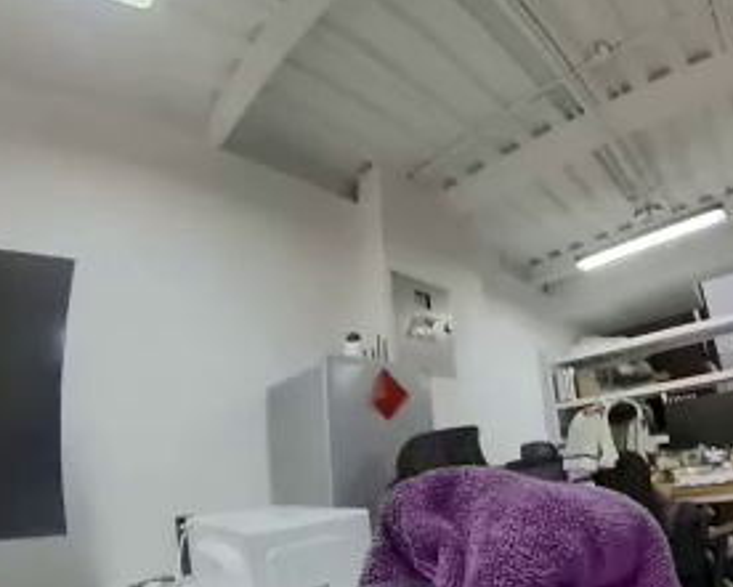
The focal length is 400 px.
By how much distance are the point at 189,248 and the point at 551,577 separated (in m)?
2.001

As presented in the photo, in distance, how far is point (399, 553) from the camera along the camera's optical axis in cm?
9.9

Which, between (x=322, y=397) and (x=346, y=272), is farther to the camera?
(x=346, y=272)

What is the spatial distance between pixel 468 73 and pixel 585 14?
0.640 metres

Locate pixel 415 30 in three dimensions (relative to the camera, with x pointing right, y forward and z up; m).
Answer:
(0.167, 1.789, 1.234)

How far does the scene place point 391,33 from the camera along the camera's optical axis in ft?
5.931

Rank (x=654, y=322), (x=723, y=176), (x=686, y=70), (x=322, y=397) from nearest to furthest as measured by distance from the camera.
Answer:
(x=322, y=397)
(x=686, y=70)
(x=723, y=176)
(x=654, y=322)

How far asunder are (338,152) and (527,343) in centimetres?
216.7

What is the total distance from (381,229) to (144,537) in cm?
191.6

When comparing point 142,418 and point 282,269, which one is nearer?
point 142,418

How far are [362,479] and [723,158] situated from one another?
3.227 metres

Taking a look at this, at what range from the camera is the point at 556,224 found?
3.208 m

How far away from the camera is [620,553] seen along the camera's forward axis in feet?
0.253

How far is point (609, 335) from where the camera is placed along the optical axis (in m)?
4.010

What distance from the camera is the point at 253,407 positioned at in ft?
5.817

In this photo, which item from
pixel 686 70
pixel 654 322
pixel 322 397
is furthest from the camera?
pixel 654 322

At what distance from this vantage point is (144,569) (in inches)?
48.58

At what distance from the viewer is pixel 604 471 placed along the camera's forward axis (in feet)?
4.252

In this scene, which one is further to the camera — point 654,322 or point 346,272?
point 654,322

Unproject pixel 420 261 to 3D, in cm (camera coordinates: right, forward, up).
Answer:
(33.6, 255.9, 20.6)

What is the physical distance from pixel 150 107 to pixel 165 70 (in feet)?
0.820

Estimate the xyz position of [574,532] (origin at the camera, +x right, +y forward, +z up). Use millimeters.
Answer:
(52, 81, -61)

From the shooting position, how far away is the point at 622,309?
3.599 m
